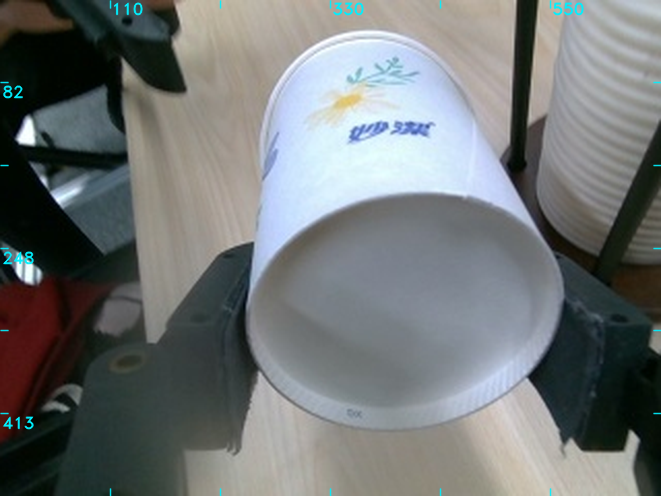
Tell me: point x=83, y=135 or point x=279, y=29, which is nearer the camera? point x=279, y=29
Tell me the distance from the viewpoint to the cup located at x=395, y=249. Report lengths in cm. about 5.9 cm
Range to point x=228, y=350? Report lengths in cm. about 6.1 cm
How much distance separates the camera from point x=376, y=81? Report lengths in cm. about 8.4 cm
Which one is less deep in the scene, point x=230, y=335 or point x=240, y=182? point x=230, y=335
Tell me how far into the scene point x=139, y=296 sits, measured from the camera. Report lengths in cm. about 36.6 cm
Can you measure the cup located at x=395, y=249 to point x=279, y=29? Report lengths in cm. about 31.5 cm
